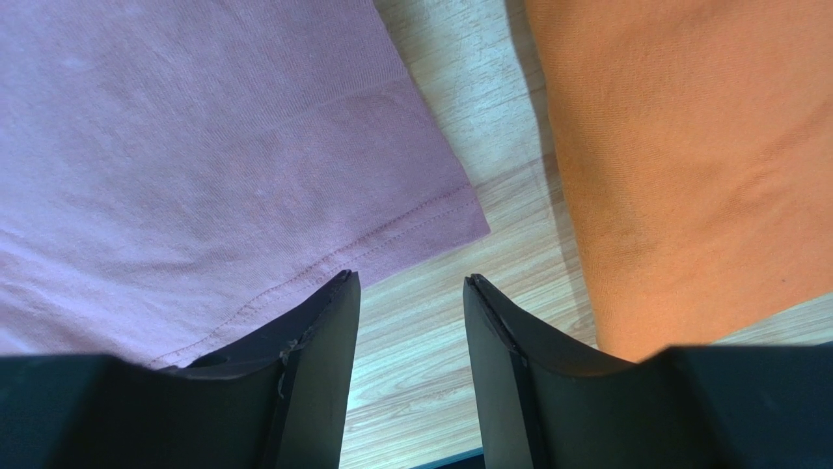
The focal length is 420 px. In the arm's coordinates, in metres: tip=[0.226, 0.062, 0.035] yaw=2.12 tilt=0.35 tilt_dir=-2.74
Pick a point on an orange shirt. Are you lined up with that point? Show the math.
Orange shirt: at (685, 147)
Going straight down, the gripper lands at: (406, 249)
Gap right in the image ≈ 0.081 m
Gap up in the image ≈ 0.049 m
Image right, in the arm's axes = (cos(yaw), sin(yaw)) = (cos(2.12), sin(2.12)) = (-0.522, 0.853)
Image up, in the arm's axes = (-sin(yaw), cos(yaw)) = (-0.853, -0.522)
Move = gap right × image right + gap up × image up = 0.081 × (-0.522, 0.853) + 0.049 × (-0.853, -0.522) = (-0.084, 0.044) m
Target = tip + move = (0.226, 0.062) + (-0.084, 0.044) = (0.142, 0.106) m
Distance to move = √((-0.084)² + 0.044²) = 0.095 m
Lined up (within 0.02 m)? 0.095 ≥ 0.02, so no
